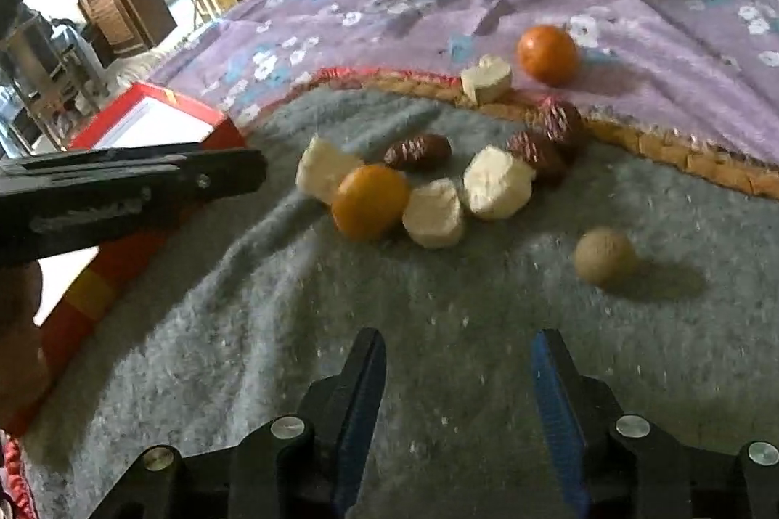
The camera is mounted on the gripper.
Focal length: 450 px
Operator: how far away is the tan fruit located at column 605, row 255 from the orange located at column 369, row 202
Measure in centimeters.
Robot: 9.2
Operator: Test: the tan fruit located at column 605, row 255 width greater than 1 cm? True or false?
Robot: True.
